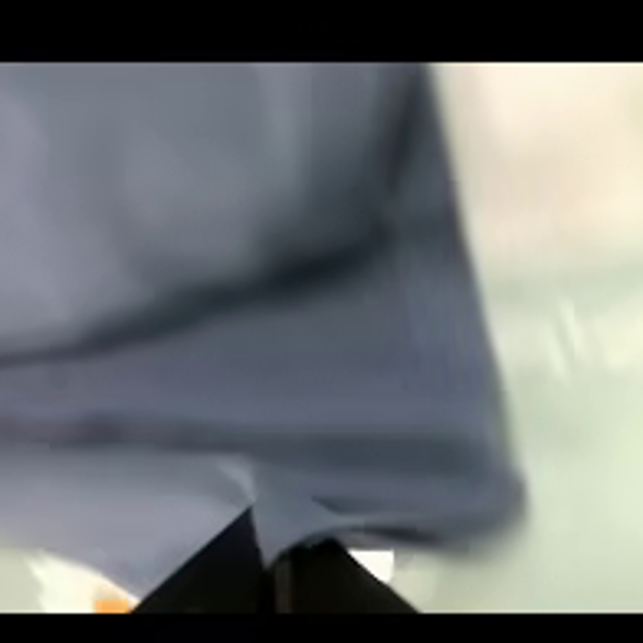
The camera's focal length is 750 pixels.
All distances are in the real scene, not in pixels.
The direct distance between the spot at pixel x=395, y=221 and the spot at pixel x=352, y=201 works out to 1.3 centimeters.
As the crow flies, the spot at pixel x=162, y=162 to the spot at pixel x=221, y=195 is 2.2 centimeters.
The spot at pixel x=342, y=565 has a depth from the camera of 14.9 centimeters.
